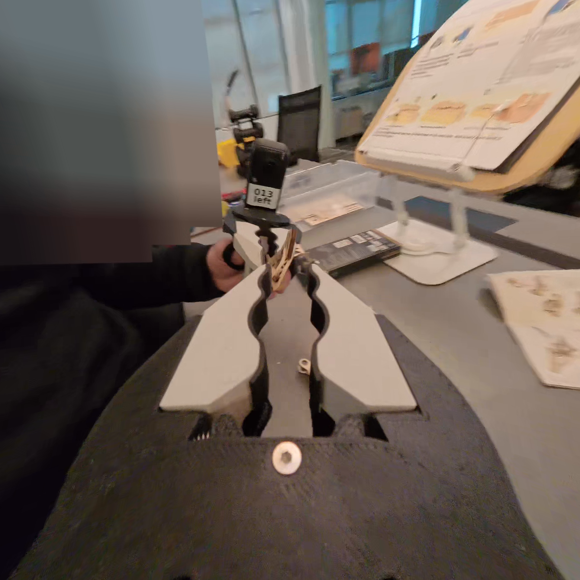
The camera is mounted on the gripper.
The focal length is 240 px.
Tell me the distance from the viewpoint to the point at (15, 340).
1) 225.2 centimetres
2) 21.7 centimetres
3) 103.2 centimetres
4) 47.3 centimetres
2)
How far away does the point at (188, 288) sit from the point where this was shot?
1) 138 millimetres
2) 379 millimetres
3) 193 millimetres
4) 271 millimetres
2)
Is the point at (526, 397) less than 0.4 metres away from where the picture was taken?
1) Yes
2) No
1)
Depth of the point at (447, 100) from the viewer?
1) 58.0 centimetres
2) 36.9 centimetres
2)
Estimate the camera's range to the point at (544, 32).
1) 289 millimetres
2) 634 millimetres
1)
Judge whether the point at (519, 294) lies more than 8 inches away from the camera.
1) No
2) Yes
2)
